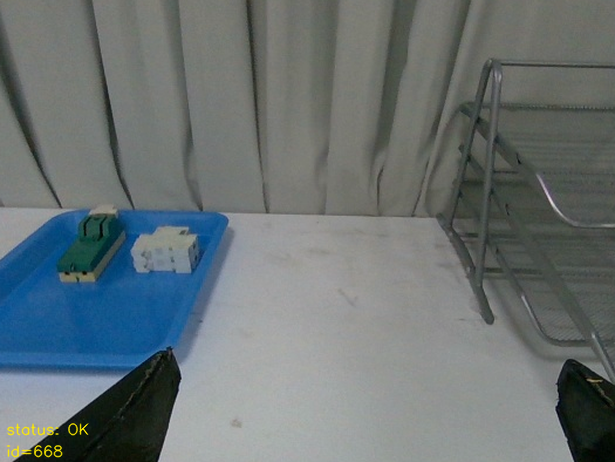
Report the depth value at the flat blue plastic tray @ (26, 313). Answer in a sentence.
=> By my estimate, the flat blue plastic tray @ (26, 313) is 53.7 centimetres from the camera.
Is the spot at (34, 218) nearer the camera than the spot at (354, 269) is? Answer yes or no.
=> No.
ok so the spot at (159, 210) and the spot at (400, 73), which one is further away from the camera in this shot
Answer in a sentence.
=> Out of the spot at (159, 210) and the spot at (400, 73), the one further from the camera is the spot at (159, 210).
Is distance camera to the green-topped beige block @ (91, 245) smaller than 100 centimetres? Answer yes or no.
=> Yes.
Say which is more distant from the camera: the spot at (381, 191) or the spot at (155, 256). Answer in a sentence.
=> Out of the spot at (381, 191) and the spot at (155, 256), the one further from the camera is the spot at (381, 191).
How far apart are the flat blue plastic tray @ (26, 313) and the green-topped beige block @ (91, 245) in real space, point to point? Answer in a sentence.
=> The real-world distance between the flat blue plastic tray @ (26, 313) and the green-topped beige block @ (91, 245) is approximately 11.6 centimetres.
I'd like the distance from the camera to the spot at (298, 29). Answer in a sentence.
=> Seen from the camera, the spot at (298, 29) lies at a depth of 60.7 centimetres.
